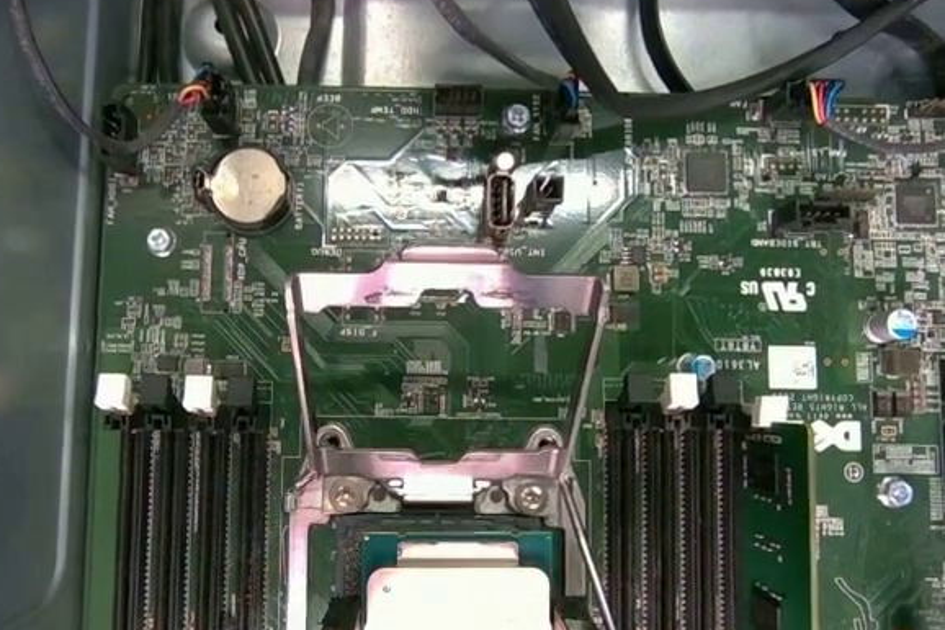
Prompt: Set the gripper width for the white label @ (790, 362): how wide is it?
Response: 0.5 inches

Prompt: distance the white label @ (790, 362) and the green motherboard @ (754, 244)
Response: 1.3 inches

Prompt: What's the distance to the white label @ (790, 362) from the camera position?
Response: 6.8 inches

